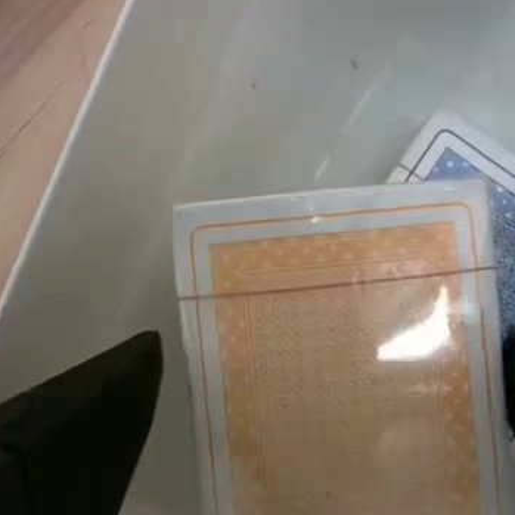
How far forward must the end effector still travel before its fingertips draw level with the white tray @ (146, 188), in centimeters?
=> 3.5
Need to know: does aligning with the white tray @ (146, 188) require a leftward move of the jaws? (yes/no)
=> yes
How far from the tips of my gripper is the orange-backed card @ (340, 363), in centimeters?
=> 1.5
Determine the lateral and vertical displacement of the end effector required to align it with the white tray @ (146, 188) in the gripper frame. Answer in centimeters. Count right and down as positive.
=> (-4.8, -3.0)
